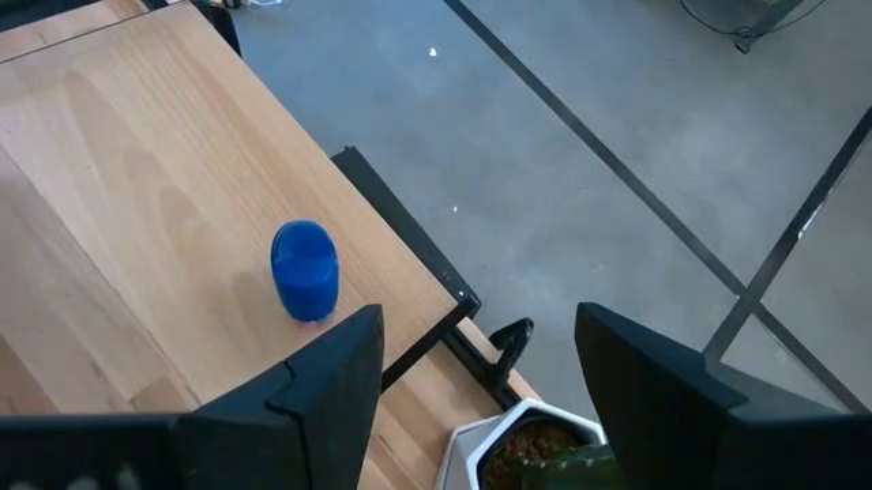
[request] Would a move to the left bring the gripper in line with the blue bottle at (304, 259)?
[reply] yes
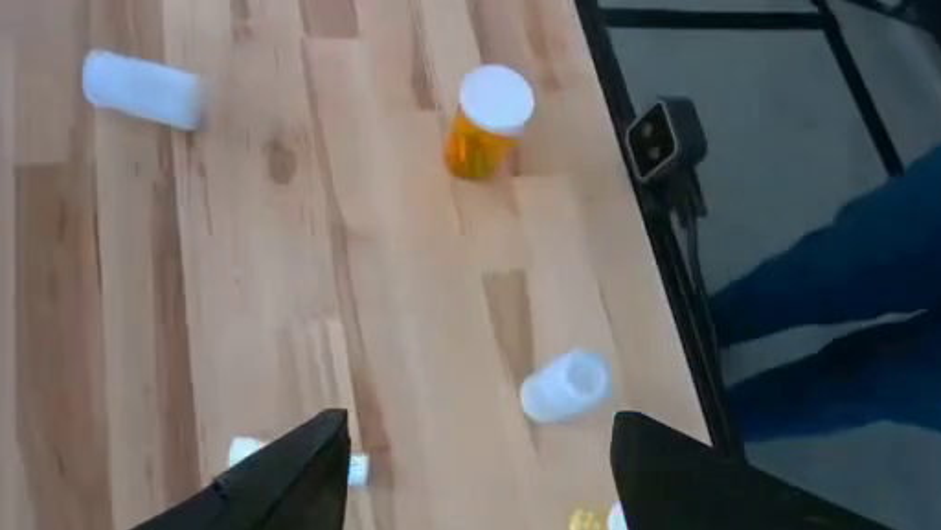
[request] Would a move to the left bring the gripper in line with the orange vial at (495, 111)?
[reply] no
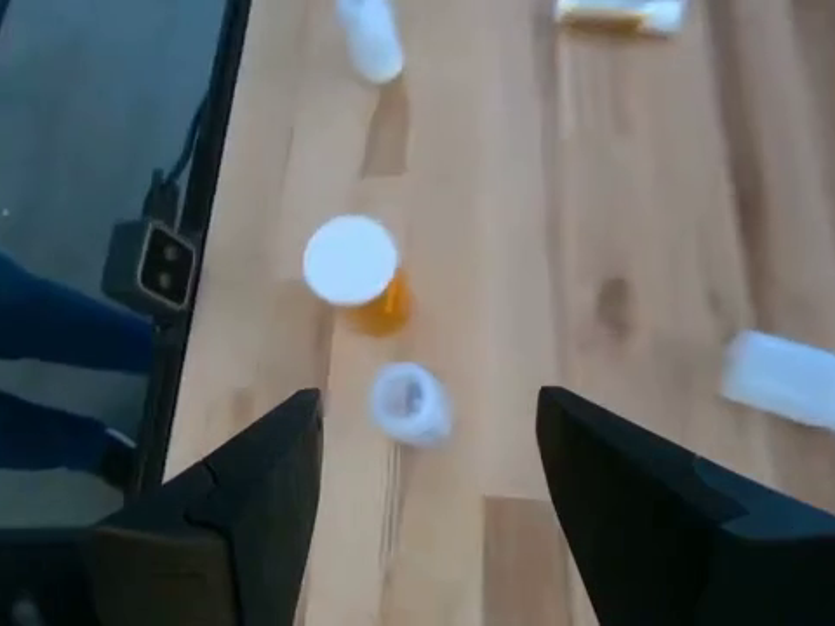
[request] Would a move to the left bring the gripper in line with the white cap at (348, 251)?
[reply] yes
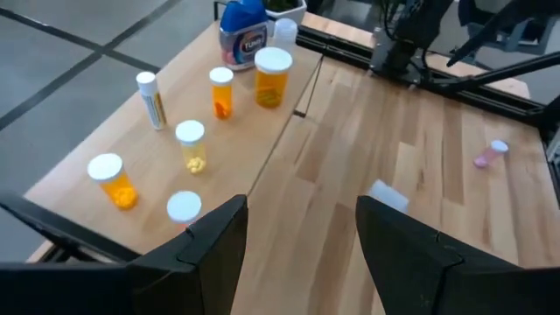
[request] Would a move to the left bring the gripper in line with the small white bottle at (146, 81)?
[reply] yes
